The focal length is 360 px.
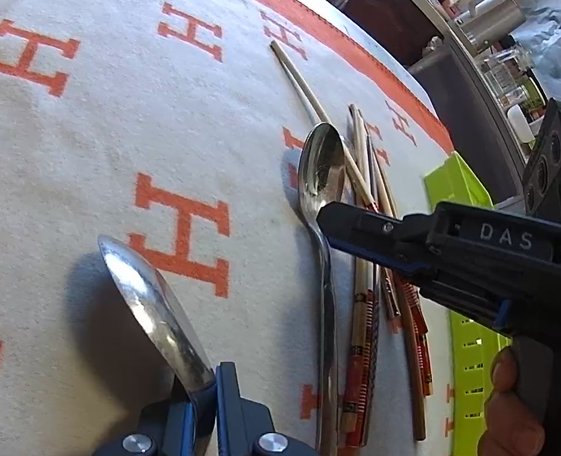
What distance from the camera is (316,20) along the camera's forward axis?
1.208 feet

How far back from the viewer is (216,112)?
18.9 centimetres

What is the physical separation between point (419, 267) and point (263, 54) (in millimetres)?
189

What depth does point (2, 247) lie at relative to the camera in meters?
0.094

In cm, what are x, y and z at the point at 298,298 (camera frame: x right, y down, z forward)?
(1.0, 3.4, 17.7)

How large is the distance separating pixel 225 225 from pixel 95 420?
0.099 meters

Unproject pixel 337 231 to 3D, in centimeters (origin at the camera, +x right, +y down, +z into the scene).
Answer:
(2.9, 0.1, 18.1)

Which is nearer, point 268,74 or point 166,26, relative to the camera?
point 166,26

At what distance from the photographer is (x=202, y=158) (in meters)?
0.170

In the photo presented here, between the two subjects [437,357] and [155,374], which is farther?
[437,357]

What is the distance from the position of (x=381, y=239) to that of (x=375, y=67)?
34.6 cm

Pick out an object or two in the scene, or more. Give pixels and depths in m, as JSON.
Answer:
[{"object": "metal spoon", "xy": [156, 316], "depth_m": 0.095}]

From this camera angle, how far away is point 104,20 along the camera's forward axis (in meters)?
0.164

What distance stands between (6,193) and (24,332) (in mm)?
51

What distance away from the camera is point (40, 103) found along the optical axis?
12.2 cm

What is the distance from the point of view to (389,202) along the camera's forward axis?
274 millimetres

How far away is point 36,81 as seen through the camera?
12.4cm

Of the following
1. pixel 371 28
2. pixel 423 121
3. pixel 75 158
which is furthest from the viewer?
pixel 371 28
